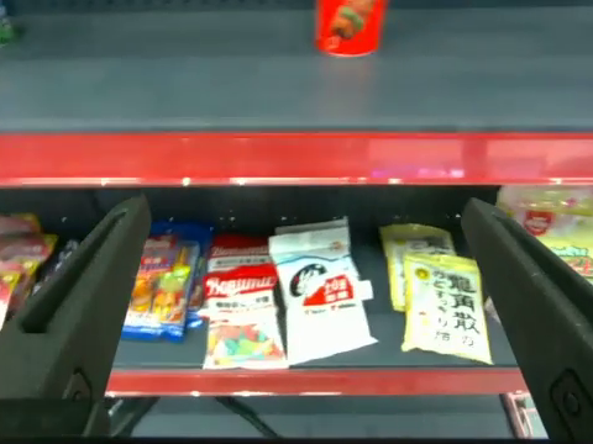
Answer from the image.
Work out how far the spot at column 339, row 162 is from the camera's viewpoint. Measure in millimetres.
~319mm
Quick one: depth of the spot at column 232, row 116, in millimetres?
~328mm
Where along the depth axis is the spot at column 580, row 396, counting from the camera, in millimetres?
~81mm
